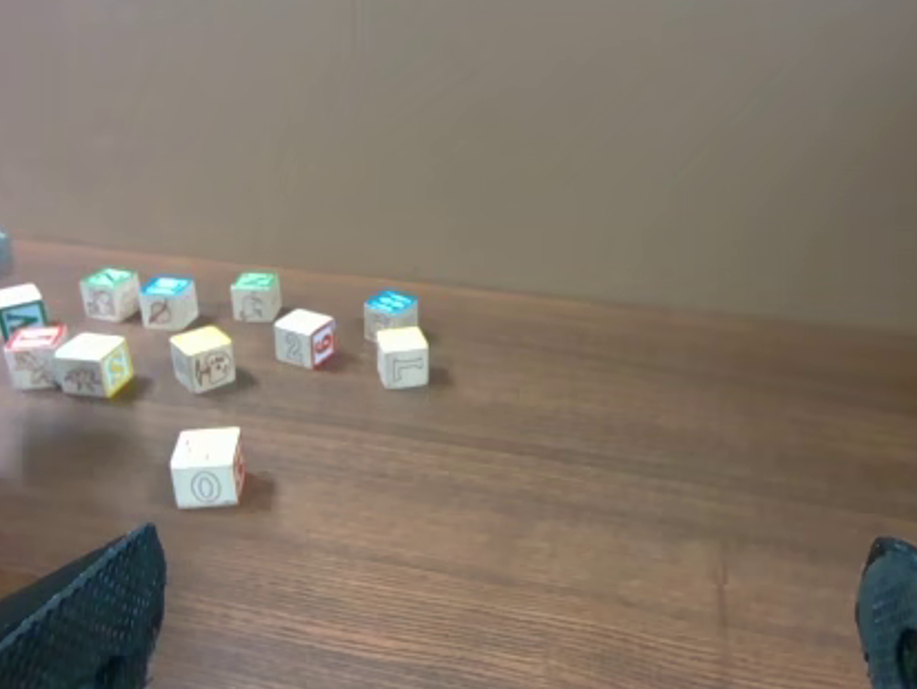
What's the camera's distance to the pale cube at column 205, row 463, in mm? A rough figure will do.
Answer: 359 mm
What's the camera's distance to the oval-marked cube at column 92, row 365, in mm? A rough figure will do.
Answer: 446 mm
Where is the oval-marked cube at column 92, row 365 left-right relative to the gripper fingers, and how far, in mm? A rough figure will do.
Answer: 265 mm left
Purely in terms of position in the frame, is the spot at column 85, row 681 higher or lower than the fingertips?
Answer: lower
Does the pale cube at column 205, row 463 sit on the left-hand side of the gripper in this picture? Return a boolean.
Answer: true
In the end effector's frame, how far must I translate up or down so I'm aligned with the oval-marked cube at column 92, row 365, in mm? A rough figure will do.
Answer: 147 mm down
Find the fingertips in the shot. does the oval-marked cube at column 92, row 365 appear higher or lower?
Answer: higher
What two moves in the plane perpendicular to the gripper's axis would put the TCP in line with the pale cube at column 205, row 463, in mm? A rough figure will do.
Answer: 155 mm left; 149 mm down
